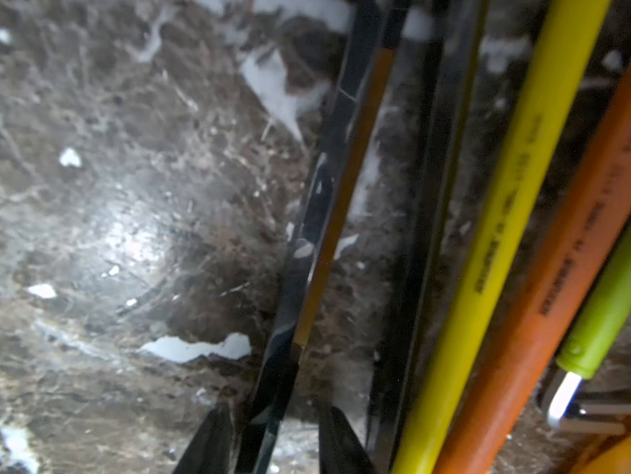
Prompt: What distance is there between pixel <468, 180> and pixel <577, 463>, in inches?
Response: 4 in

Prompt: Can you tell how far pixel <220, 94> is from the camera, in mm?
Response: 64 mm

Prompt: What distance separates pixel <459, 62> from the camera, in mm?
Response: 70 mm

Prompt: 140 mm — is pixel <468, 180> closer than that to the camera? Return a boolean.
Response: true

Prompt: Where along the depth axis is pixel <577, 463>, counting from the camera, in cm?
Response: 12 cm

